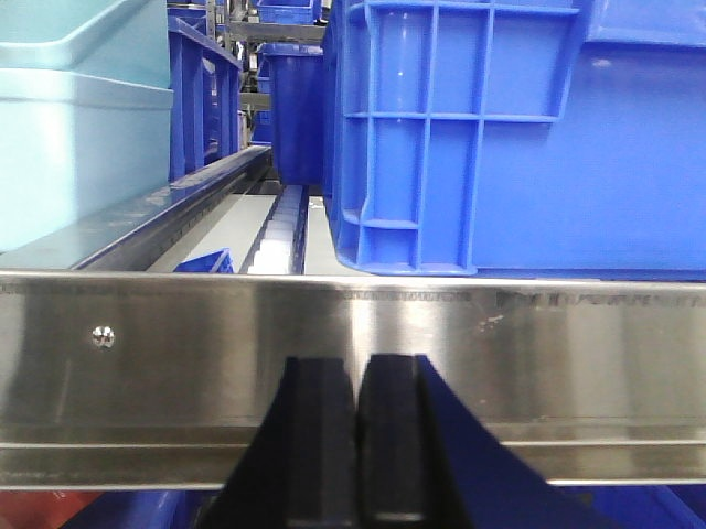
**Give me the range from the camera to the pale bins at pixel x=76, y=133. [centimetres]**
29.9cm

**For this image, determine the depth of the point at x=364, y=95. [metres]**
0.276m

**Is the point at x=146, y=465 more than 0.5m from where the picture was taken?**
no

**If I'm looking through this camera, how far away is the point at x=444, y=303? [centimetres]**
22.7cm

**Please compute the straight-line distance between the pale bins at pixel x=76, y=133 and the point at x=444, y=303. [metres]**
0.219m

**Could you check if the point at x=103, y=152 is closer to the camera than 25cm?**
no

